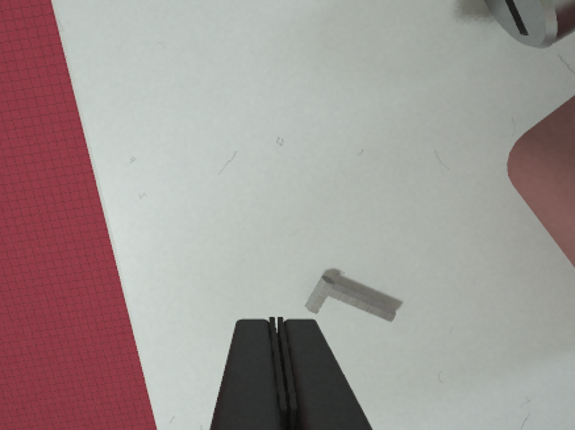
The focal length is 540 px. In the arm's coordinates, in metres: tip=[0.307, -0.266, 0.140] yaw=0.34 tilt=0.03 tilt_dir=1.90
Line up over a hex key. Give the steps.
Hex key: pixel (346, 297)
Going straight down, the gripper lands at: (255, 195)
Offset right in the image ≈ 0.036 m
Offset up in the image ≈ -0.040 m
Image right, in the arm's axes = (cos(yaw), sin(yaw)) = (cos(0.34), sin(0.34)) = (0.943, 0.333)
Image up, in the arm's axes = (-sin(yaw), cos(yaw)) = (-0.333, 0.943)
Move = offset right * image right + offset up * image up = 0.036 * (0.943, 0.333) + (-0.040) * (-0.333, 0.943) = (0.047, -0.026) m
Goal = tip + move = (0.307, -0.266) + (0.047, -0.026) = (0.354, -0.292) m
Length of the move = sqrt(0.047^2 + (-0.026)^2) = 0.054 m
Already lined up (within 0.02 m)? 0.054 >= 0.02, so no
